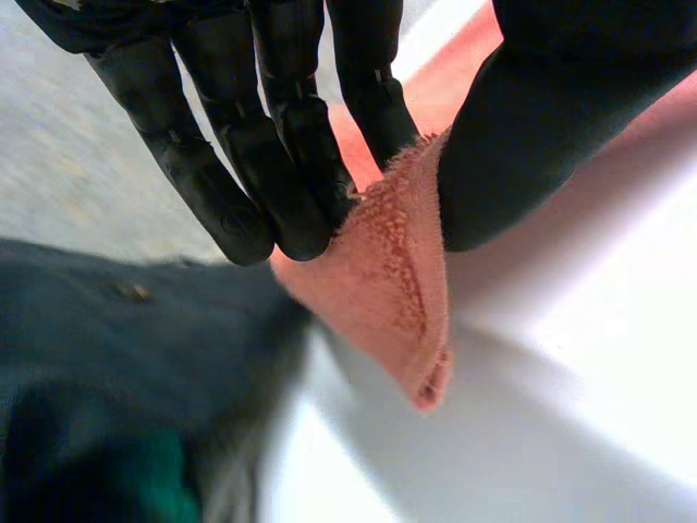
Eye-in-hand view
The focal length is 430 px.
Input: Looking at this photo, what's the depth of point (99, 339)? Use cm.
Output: 17.2
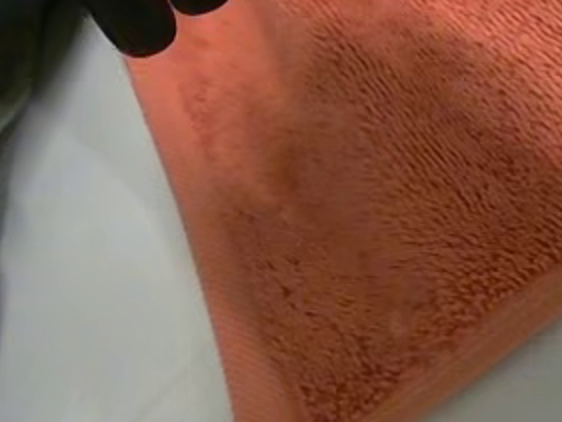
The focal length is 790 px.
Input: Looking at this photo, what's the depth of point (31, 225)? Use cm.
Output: 27.6
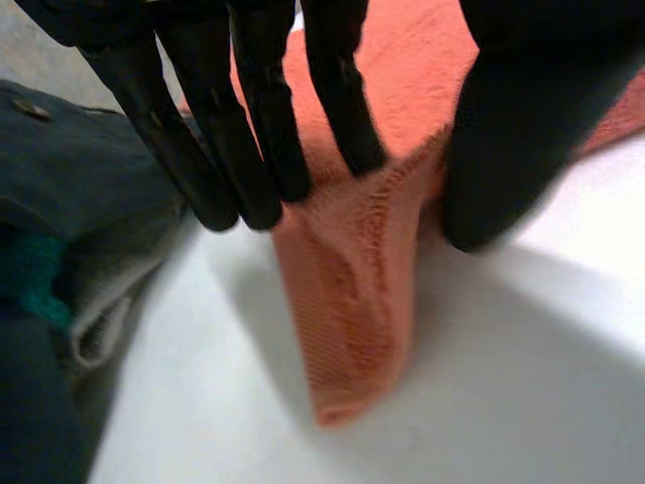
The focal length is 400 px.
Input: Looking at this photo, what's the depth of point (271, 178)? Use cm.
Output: 13.0
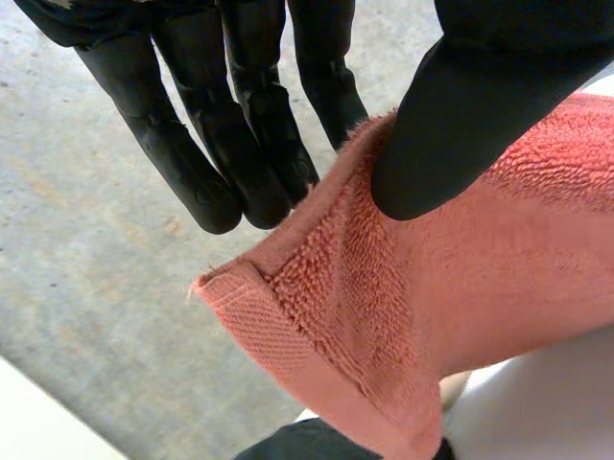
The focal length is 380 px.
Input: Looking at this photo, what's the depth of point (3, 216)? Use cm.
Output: 58.1
